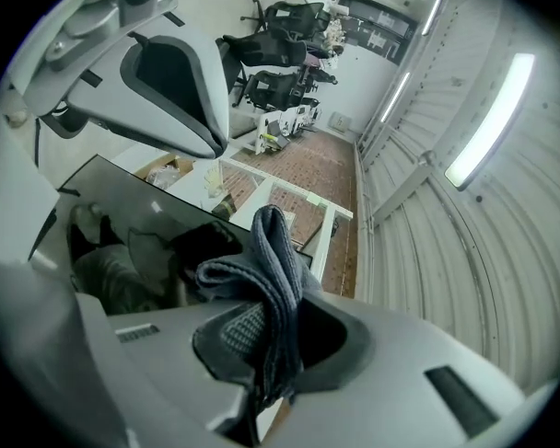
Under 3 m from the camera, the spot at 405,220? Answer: Yes.
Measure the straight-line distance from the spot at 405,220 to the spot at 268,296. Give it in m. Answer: Estimated: 1.91 m.
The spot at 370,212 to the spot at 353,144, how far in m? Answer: roughly 3.46 m
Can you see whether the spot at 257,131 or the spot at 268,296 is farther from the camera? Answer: The spot at 257,131 is the farther one.
